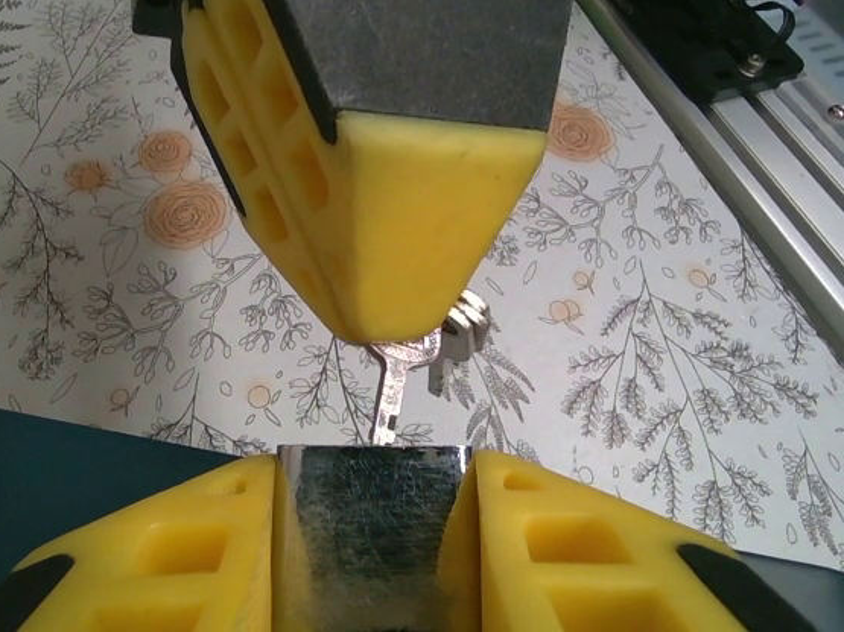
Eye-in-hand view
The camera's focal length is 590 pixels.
**Question:** TCP to the thin silver key seen at (403,357), side/vertical/depth components? Use a full sentence.
**Answer:** From the current fingertip position, the thin silver key seen at (403,357) is reached by moving 0.5 cm to the right, 1.4 cm up and 1.4 cm forward.

